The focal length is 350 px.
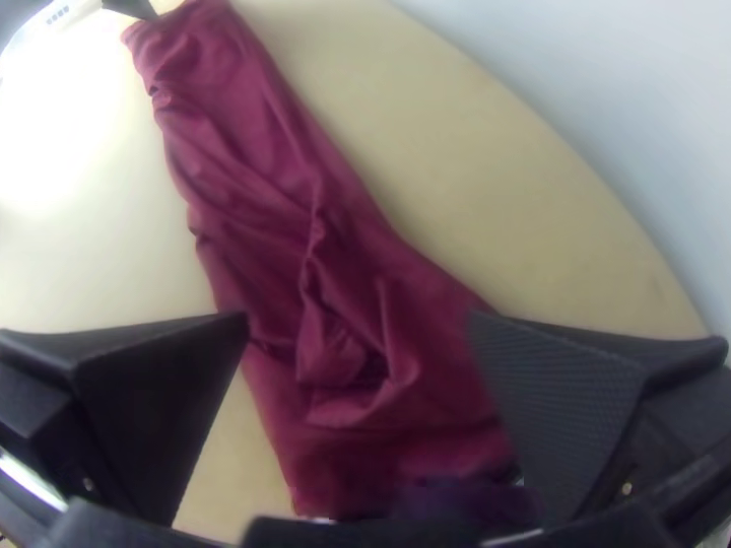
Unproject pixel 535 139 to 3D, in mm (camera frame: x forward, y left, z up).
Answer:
(306, -175, 133)

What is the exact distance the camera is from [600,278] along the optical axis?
0.270m

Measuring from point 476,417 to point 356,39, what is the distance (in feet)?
1.272

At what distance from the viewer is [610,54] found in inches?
10.44

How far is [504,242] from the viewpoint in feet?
0.895

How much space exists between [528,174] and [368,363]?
8.98 inches

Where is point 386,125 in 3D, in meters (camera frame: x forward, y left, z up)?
(0.296, -0.019, 0.134)

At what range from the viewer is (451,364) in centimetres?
21.6

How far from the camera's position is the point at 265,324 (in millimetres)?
220

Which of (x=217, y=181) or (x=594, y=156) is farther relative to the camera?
(x=594, y=156)

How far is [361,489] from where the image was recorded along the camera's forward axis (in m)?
0.200

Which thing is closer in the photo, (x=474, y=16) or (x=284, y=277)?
(x=284, y=277)

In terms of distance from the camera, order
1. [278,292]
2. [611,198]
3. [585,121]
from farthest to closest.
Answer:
[585,121]
[611,198]
[278,292]

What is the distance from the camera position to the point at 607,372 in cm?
4.9

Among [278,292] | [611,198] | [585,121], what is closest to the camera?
[278,292]

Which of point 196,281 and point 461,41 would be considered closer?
point 196,281

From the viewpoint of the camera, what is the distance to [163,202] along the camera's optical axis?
0.856 ft

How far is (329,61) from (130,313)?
30.9 cm

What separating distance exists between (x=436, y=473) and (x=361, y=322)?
121 mm

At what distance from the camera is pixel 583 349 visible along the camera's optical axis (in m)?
0.056

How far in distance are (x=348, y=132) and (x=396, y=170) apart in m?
0.057

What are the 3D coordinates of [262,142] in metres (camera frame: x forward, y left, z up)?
(0.270, 0.087, 0.109)

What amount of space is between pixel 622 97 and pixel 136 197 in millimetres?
537
